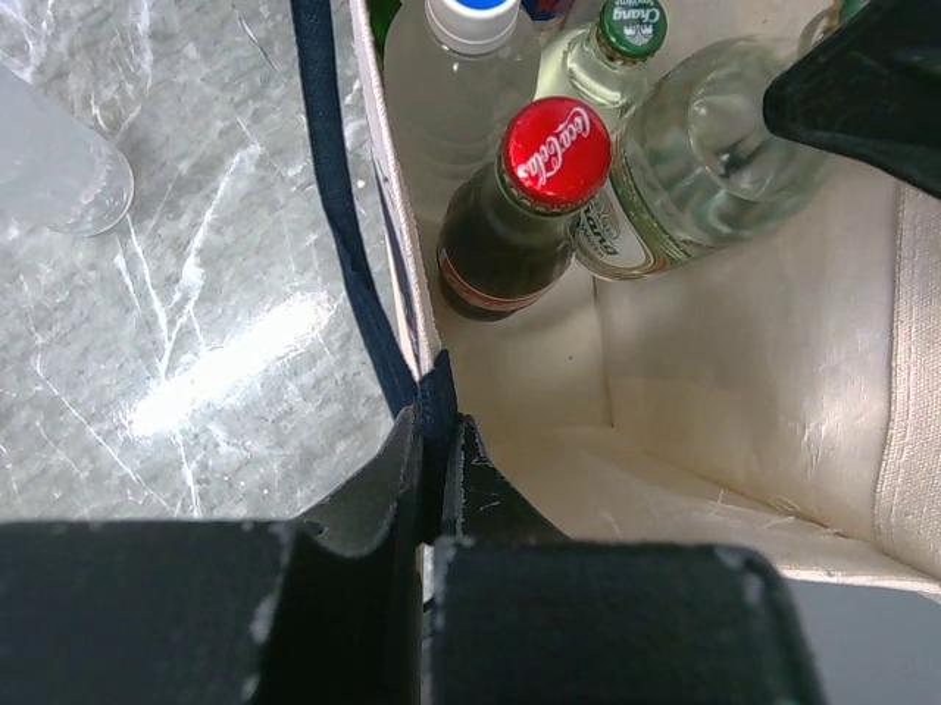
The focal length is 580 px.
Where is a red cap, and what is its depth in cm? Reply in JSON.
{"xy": [556, 146], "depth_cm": 14.3}
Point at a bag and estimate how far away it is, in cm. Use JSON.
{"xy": [740, 397], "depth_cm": 23.9}
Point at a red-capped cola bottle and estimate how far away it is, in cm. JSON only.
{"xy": [505, 250], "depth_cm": 19.8}
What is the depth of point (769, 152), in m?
0.172
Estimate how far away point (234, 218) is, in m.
0.368
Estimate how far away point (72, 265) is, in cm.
35.8
